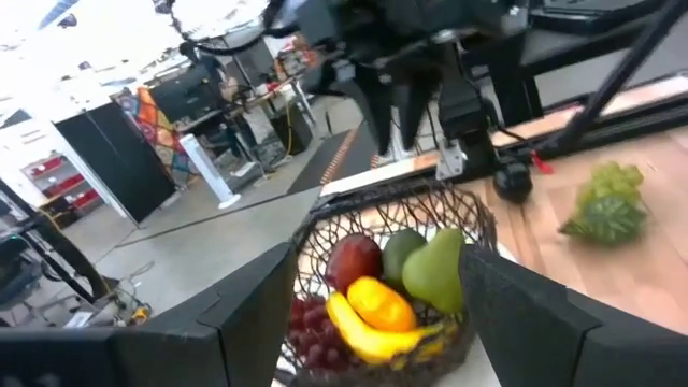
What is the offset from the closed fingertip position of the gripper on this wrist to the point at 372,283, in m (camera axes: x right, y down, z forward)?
(0.020, 0.084, 0.306)

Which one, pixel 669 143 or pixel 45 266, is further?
pixel 45 266

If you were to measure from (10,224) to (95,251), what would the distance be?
2.331 metres

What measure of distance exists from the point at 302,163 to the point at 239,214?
952 millimetres

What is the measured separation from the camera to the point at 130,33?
14.543 feet

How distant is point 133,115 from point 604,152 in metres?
5.349

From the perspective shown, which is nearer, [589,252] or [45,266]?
[589,252]

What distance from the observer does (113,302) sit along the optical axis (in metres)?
2.881

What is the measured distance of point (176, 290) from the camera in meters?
2.786

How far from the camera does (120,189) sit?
450.4cm

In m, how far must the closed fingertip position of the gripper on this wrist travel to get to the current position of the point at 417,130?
0.204

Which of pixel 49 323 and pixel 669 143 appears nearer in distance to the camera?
pixel 669 143

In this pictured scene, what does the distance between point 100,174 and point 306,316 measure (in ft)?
16.293

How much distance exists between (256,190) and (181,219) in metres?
1.121

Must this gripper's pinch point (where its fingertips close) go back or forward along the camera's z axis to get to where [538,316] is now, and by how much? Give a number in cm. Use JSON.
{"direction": "back", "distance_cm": 4.1}

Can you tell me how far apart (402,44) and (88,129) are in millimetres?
5180

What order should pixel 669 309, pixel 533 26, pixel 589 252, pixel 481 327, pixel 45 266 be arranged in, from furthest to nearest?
pixel 45 266 > pixel 533 26 > pixel 589 252 > pixel 669 309 > pixel 481 327

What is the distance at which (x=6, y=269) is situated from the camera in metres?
2.764

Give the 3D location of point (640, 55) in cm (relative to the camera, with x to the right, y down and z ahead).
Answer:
(39.7, -19.2, 46.7)

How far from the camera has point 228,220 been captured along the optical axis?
358.5cm

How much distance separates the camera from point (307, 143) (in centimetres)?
452.4

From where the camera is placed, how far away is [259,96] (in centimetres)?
429.9

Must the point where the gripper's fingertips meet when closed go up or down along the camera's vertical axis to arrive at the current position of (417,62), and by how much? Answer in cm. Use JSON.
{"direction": "up", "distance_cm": 12.5}

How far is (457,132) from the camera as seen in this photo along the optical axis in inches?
23.42

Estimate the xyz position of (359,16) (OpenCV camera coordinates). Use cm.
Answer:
(1.0, -14.2, 27.3)

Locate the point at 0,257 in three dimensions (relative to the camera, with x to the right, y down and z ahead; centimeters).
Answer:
(-240.8, 42.2, 239.9)

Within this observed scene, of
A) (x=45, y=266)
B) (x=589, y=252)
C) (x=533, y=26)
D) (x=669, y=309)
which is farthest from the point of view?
(x=45, y=266)
